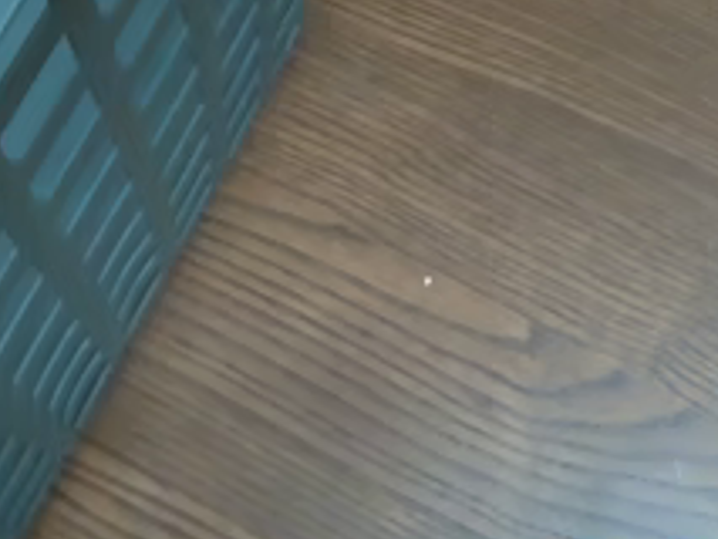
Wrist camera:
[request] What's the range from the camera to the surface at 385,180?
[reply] 442 millimeters
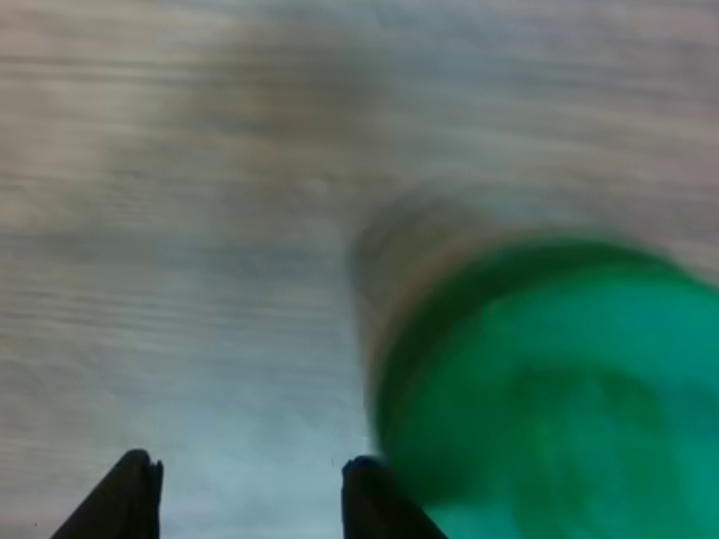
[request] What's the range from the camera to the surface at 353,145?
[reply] 163 millimeters
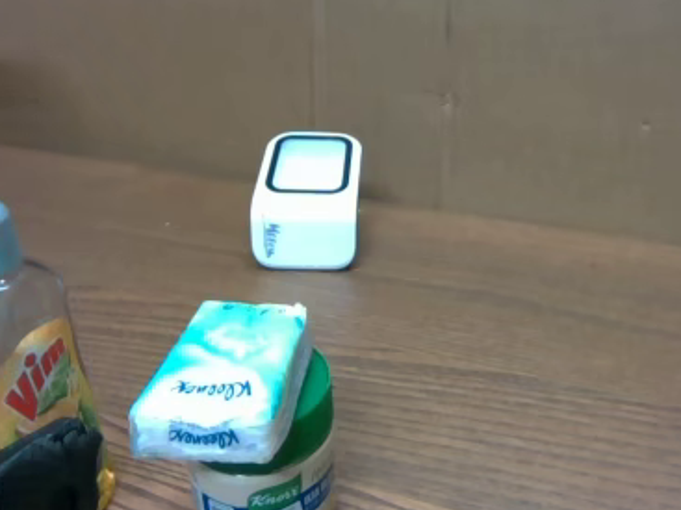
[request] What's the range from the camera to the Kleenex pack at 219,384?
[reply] 228 millimeters
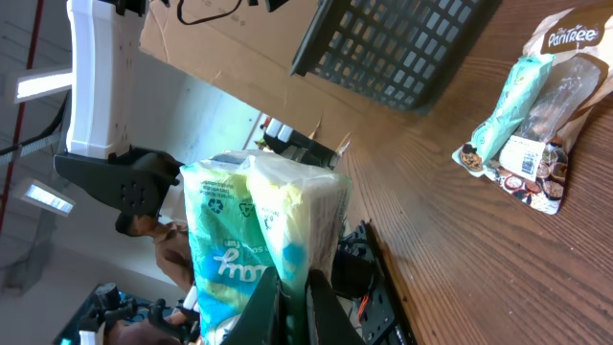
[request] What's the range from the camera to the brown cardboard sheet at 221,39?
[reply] 929 millimeters
